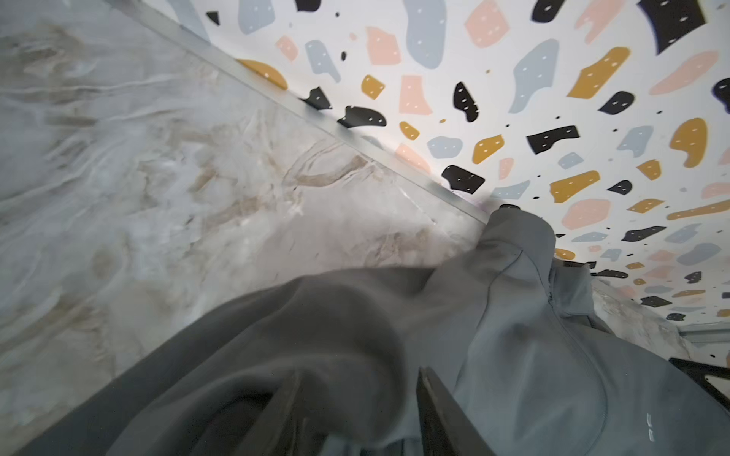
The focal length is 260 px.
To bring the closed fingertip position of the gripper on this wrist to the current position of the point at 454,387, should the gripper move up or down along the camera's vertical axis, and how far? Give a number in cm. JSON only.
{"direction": "down", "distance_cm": 5.4}

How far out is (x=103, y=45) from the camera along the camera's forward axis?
0.617 ft

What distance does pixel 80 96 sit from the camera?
170 millimetres

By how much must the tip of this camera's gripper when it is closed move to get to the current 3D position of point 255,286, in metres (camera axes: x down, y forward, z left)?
(-0.020, 0.086, 0.073)

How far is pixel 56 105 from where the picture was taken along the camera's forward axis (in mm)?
163

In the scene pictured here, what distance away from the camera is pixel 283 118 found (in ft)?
0.784

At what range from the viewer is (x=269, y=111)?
0.235m

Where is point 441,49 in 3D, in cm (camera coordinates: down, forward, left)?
(-15.3, 21.9, -7.0)

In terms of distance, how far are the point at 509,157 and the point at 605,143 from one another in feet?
0.279

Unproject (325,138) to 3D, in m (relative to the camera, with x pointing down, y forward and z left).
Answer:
(-0.095, 0.254, 0.035)

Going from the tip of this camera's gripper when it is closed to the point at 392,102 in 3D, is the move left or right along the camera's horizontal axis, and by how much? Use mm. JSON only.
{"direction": "right", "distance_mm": 35}

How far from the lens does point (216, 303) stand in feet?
0.544

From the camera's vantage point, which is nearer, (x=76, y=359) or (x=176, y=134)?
(x=76, y=359)

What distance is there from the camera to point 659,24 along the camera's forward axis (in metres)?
0.183

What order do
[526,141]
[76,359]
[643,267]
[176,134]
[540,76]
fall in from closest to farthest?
[76,359]
[176,134]
[540,76]
[526,141]
[643,267]

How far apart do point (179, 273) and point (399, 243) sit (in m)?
0.179

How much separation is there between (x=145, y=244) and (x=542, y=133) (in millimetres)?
357

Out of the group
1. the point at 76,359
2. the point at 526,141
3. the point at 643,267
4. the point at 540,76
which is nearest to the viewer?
the point at 76,359

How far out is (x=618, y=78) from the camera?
0.703 feet

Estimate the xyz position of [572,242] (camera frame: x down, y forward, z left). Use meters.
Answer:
(0.003, 0.397, -0.331)

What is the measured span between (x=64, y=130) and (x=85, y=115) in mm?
16

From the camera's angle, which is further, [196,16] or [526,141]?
[526,141]

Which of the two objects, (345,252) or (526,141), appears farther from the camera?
(526,141)

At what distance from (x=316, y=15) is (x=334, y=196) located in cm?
14.1

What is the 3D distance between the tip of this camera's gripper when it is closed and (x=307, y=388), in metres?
0.060

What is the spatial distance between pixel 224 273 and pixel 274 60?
0.201 meters

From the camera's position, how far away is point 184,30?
0.768 feet
